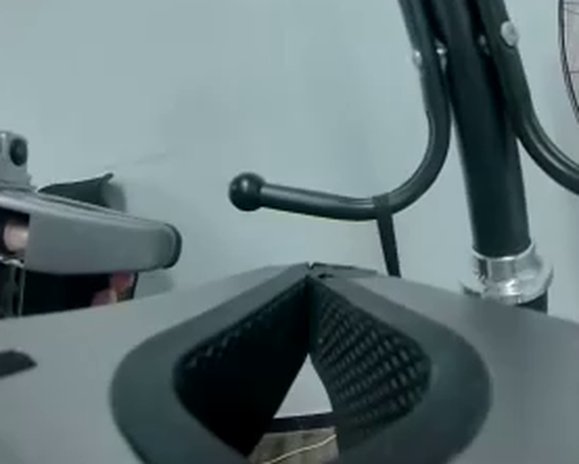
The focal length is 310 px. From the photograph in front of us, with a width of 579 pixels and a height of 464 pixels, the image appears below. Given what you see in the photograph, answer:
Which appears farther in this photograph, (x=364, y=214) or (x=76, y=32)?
(x=76, y=32)

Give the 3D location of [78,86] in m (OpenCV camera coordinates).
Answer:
(-0.749, -0.441, 0.905)

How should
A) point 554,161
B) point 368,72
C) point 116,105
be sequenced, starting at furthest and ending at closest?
point 116,105, point 368,72, point 554,161

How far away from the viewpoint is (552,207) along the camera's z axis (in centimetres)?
89.2

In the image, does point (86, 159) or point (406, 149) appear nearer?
point (406, 149)

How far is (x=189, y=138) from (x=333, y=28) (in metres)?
0.56

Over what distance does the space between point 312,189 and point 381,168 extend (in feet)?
0.69

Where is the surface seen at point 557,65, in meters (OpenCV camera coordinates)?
(0.884, -0.461, 0.725)

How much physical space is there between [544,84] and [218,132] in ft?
3.47

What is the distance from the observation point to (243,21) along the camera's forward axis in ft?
2.58

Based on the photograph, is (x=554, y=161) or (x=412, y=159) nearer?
(x=554, y=161)

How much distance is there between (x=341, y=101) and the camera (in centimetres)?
83.6

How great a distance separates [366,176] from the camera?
0.90 metres

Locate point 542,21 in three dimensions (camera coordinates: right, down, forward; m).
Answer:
(0.837, -0.602, 0.679)

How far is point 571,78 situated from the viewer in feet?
2.04

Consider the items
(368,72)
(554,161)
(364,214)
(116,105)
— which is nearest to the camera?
(554,161)

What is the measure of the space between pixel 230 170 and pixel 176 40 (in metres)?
0.45

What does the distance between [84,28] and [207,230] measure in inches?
32.62

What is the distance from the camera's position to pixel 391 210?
164mm

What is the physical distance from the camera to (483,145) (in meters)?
0.13

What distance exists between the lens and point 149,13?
2.630ft

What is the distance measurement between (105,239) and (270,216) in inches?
32.16

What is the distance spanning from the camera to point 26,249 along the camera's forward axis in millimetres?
125
